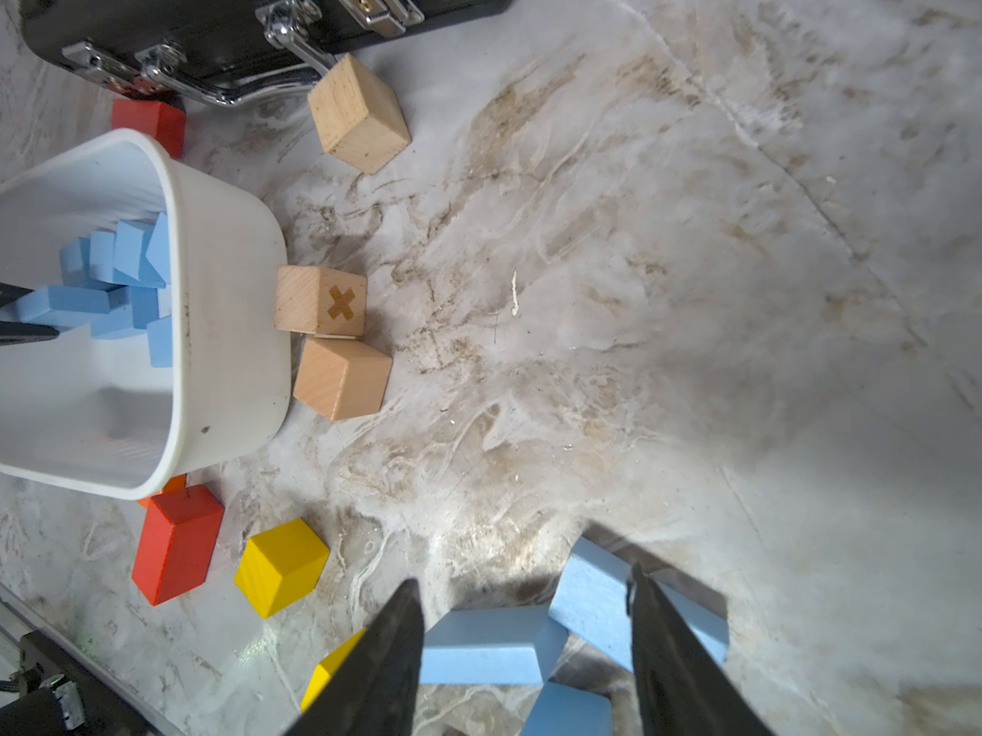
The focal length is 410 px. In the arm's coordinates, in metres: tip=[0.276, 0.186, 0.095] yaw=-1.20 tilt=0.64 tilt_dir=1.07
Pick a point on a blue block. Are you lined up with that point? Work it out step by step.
Blue block: pixel (497, 645)
Going straight down, the gripper lands at: (615, 501)
Gap right in the picture ≈ -0.040 m
Gap up in the picture ≈ -0.051 m
Picture right, in the arm's axes = (cos(yaw), sin(yaw)) = (cos(-1.20), sin(-1.20)) = (0.362, -0.932)
Picture up, in the arm's axes = (-sin(yaw), cos(yaw)) = (0.932, 0.362)
Move = gap right × picture right + gap up × picture up = -0.040 × (0.362, -0.932) + (-0.051) × (0.932, 0.362) = (-0.062, 0.019) m
Target = tip + move = (0.276, 0.186) + (-0.062, 0.019) = (0.214, 0.205) m
Length of the move = √((-0.062)² + 0.019²) = 0.065 m
Lined up (within 0.02 m)? 0.065 ≥ 0.02, so no
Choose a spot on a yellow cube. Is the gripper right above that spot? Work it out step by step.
Yellow cube: pixel (285, 555)
Going straight down, the gripper lands at: (615, 501)
Gap right in the picture ≈ -0.169 m
Gap up in the picture ≈ -0.043 m
Picture right, in the arm's axes = (cos(yaw), sin(yaw)) = (cos(-1.20), sin(-1.20)) = (0.362, -0.932)
Picture up, in the arm's axes = (-sin(yaw), cos(yaw)) = (0.932, 0.362)
Move = gap right × picture right + gap up × picture up = -0.169 × (0.362, -0.932) + (-0.043) × (0.932, 0.362) = (-0.101, 0.142) m
Target = tip + move = (0.276, 0.186) + (-0.101, 0.142) = (0.175, 0.328) m
Length of the move = √((-0.101)² + 0.142²) = 0.174 m
Lined up (within 0.02 m)? 0.174 ≥ 0.02, so no
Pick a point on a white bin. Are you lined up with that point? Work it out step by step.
White bin: pixel (96, 422)
Going straight down, the gripper lands at: (615, 501)
Gap right in the picture ≈ -0.390 m
Gap up in the picture ≈ 0.010 m
Picture right, in the arm's axes = (cos(yaw), sin(yaw)) = (cos(-1.20), sin(-1.20)) = (0.362, -0.932)
Picture up, in the arm's axes = (-sin(yaw), cos(yaw)) = (0.932, 0.362)
Move = gap right × picture right + gap up × picture up = -0.390 × (0.362, -0.932) + 0.010 × (0.932, 0.362) = (-0.132, 0.367) m
Target = tip + move = (0.276, 0.186) + (-0.132, 0.367) = (0.144, 0.553) m
Length of the move = √((-0.132)² + 0.367²) = 0.390 m
Lined up (within 0.02 m)? 0.390 ≥ 0.02, so no
